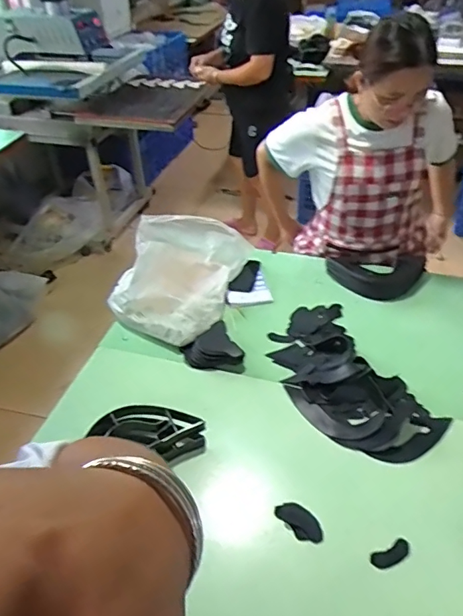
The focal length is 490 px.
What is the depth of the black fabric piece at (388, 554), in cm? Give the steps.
Opposite edges: (372, 565), (409, 545)
Actual span ~ 7.0 cm
Span in pixels = sqrt((409 - 372)**2 + (565 - 545)**2) = 42 px
Depth = focal length * actual span / span in pixels = 490 * 7.0 / 42 = 81.7 cm
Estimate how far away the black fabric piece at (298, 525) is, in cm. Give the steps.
Opposite edges: (282, 503), (320, 543)
Actual span ~ 9.5 cm
Span in pixels = sqrt((320 - 282)**2 + (543 - 503)**2) = 55 px
Depth = focal length * actual span / span in pixels = 490 * 9.5 / 55 = 84.6 cm
